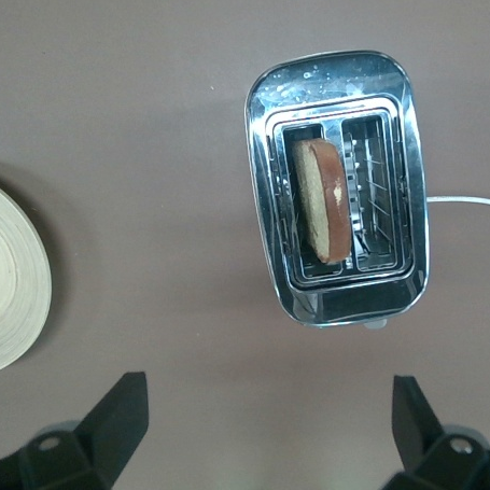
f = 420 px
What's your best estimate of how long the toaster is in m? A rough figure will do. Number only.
0.24
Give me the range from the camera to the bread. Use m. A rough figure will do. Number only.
0.32
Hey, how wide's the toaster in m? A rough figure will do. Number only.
0.15
